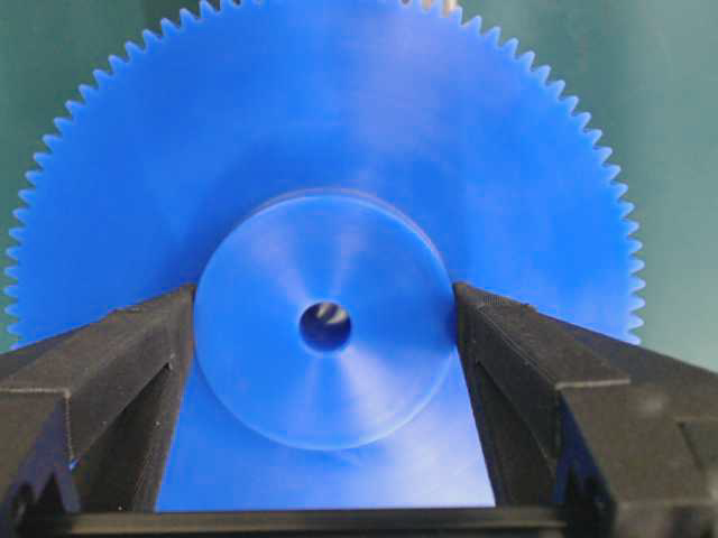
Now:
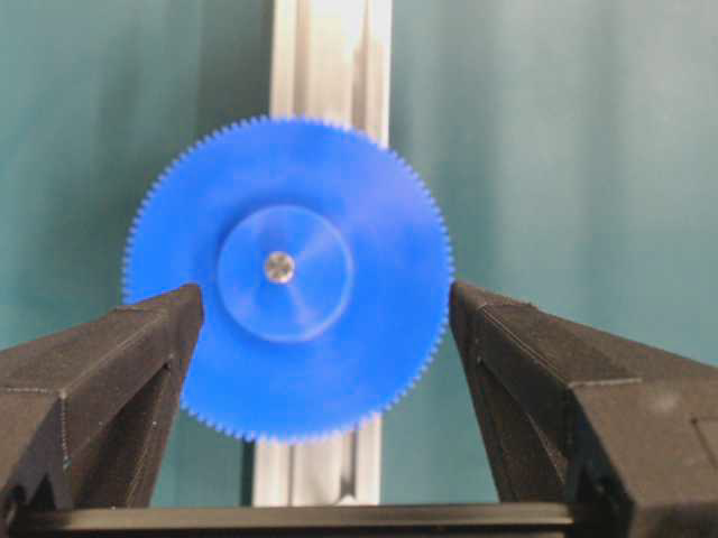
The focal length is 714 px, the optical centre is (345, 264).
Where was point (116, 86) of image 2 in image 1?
out of view
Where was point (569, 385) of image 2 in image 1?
on the gripper
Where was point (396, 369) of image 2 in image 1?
hidden
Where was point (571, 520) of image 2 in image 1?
on the gripper
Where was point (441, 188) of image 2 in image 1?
[552, 62]
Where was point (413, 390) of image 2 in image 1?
hidden
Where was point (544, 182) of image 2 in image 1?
[717, 31]
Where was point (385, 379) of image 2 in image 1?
hidden
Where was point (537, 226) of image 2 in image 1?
[705, 106]
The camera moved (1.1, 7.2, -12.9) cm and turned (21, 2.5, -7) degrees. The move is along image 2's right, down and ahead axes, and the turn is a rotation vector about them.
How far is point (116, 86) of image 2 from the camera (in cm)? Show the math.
Match in image 1: out of view, so can't triangulate
Depth ≈ 38.8 cm
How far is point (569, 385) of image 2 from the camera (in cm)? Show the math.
Match in image 1: it moves with the camera, so can't triangulate
Depth ≈ 9.8 cm
